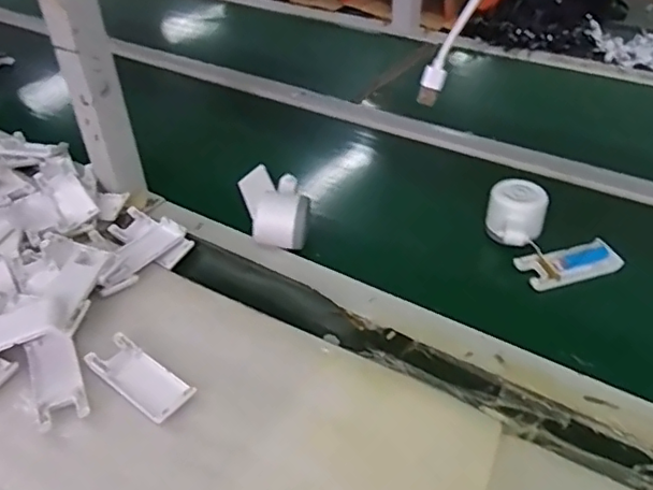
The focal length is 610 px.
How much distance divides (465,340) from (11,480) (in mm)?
379

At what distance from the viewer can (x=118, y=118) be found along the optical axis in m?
0.667

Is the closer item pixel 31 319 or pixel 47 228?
pixel 31 319

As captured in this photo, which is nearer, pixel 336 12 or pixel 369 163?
pixel 369 163

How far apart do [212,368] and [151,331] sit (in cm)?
7.5

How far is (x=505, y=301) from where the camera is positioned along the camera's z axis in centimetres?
62.4

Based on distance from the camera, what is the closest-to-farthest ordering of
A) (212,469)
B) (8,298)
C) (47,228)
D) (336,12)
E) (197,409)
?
(212,469) → (197,409) → (8,298) → (47,228) → (336,12)

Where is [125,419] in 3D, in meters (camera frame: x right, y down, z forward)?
(-0.160, 0.138, 0.481)

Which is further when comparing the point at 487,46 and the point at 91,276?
the point at 487,46

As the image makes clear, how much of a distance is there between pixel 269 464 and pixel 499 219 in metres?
0.353

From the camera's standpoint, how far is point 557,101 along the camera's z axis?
3.248 ft

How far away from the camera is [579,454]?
45.3 cm

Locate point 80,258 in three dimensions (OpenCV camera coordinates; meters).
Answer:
(-0.243, 0.013, 0.598)

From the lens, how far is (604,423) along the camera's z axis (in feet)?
1.555

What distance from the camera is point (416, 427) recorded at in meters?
0.456

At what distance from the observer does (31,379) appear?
512 millimetres

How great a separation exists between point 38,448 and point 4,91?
0.762 m

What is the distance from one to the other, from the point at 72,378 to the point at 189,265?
0.170m

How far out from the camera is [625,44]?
1.034 m

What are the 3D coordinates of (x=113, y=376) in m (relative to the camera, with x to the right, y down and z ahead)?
(-0.180, 0.111, 0.512)

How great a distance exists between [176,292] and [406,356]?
0.233m

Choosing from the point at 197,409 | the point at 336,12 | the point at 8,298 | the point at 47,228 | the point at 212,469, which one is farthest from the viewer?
the point at 336,12

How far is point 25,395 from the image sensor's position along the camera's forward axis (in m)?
0.501
